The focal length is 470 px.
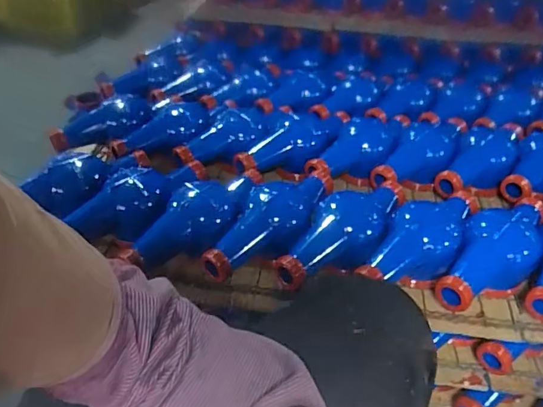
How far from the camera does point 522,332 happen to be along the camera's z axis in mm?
552

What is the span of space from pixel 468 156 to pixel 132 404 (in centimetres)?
57.0

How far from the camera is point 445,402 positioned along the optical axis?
0.695 meters

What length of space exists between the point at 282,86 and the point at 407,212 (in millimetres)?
396

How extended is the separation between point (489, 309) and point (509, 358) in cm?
6.4

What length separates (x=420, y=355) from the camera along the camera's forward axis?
1.146 feet

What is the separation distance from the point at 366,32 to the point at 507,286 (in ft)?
2.256

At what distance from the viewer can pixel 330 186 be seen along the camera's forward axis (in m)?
0.656

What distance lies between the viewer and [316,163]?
2.210 feet

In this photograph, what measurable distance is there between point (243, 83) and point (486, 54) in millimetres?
540

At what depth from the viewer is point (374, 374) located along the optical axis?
34.5 cm

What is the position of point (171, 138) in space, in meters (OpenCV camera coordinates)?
(-0.157, -0.103, 0.738)

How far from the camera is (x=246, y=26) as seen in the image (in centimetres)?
110.7

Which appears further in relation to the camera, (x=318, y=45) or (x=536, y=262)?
(x=318, y=45)

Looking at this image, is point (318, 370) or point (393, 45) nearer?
point (318, 370)

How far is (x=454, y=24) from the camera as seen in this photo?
99.3 cm

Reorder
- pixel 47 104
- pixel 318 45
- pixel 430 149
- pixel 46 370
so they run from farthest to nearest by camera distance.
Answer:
1. pixel 47 104
2. pixel 318 45
3. pixel 430 149
4. pixel 46 370

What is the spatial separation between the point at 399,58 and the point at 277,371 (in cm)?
82.6

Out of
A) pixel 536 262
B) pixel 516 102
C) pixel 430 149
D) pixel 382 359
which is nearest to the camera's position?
pixel 382 359

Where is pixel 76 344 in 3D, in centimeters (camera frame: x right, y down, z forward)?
(-10.3, 7.4, 25.7)

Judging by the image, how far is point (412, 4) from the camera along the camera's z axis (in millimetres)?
989

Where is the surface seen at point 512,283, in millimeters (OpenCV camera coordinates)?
(291, 96, 569)

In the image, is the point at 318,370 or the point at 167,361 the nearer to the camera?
the point at 167,361
